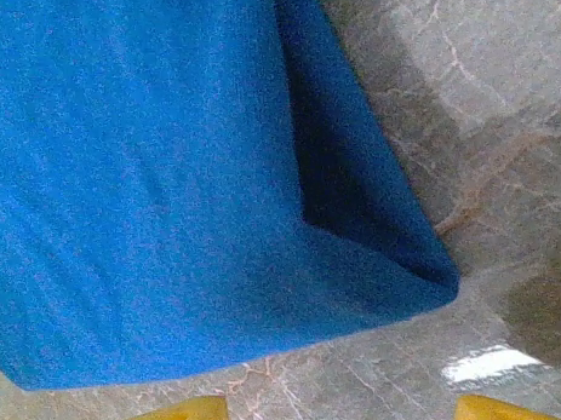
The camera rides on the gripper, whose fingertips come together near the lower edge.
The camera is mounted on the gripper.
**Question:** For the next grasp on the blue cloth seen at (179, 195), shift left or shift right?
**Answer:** Left.

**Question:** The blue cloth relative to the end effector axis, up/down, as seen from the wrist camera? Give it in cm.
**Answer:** Up: 2.8 cm.

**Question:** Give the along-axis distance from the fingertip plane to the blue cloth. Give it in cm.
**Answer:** 5.1 cm.

